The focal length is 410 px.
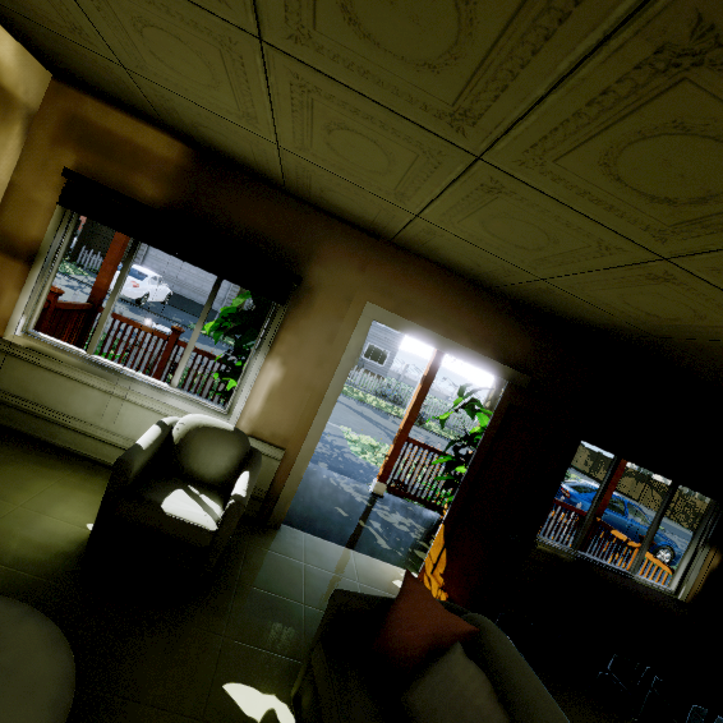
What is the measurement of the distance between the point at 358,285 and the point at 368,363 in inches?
1164

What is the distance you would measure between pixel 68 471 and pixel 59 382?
0.76 meters

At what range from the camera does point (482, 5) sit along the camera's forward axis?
3.48 feet

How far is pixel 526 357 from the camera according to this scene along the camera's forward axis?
12.9ft

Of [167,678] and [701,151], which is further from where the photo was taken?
[167,678]

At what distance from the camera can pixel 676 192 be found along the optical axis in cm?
144

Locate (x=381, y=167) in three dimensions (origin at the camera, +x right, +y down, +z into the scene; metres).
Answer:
(0.11, -1.08, 2.26)

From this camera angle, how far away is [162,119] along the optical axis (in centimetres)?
304

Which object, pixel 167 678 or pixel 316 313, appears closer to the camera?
pixel 167 678

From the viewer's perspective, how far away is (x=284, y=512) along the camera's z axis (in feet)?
12.3

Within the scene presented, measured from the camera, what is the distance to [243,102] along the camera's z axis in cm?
220

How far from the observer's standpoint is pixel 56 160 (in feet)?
10.6

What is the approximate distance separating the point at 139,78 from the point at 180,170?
898mm

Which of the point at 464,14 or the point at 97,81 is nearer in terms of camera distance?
the point at 464,14

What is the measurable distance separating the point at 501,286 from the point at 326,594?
113 inches

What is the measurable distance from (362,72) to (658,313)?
7.51 ft

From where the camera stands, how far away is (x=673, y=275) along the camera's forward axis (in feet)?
6.67

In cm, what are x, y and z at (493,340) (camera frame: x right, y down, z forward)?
(124, -20, 387)

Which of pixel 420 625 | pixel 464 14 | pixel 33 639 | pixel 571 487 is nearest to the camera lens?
pixel 464 14

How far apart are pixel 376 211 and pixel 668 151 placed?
1976 millimetres

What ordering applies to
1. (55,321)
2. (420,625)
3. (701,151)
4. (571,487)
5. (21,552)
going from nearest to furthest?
(701,151), (420,625), (21,552), (55,321), (571,487)

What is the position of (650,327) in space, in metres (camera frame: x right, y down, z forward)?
(2.03, -0.24, 2.91)

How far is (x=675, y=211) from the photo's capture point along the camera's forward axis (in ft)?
5.09
